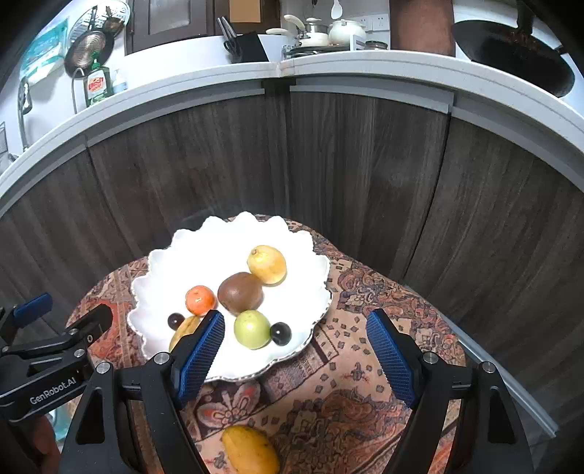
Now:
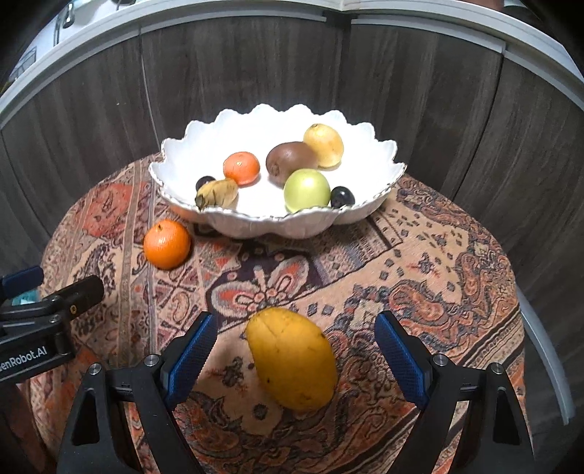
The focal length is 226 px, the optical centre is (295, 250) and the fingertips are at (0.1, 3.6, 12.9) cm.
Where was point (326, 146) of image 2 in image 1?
[267, 271]
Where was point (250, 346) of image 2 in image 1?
[225, 449]
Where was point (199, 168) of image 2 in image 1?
[167, 302]
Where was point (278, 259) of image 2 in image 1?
[238, 384]
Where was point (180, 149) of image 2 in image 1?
[148, 285]
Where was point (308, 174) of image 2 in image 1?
[250, 319]
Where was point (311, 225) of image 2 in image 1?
[257, 372]
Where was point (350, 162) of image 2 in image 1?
[291, 282]
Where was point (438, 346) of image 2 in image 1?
[363, 438]
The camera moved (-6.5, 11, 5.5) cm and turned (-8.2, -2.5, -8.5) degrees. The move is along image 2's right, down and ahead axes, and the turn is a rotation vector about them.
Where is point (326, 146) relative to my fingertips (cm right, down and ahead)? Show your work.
Match in image 1: (267, 271)
Lens distortion: too large to triangulate
Depth ≈ 25.9 cm
Right of the camera ≈ 4.0 cm
Down from the camera ≈ -13.1 cm
Offset = (right, down, depth) − fingertips = (4.0, -13.1, 25.9) − (0.1, 3.6, 12.9) = (3.9, -16.7, 13.0) cm
Between the fingers? no
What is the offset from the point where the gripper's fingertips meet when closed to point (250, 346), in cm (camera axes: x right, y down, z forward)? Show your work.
Match in image 1: (225, 449)
Lens distortion: too large to triangulate
Depth ≈ 13.3 cm
Right of the camera ≈ -2.9 cm
Down from the camera ≈ 6.1 cm
Offset = (right, down, depth) − fingertips = (-2.9, 6.1, 13.3) − (0.1, 3.6, 12.9) = (-3.0, 2.5, 0.4) cm
Between the fingers? no
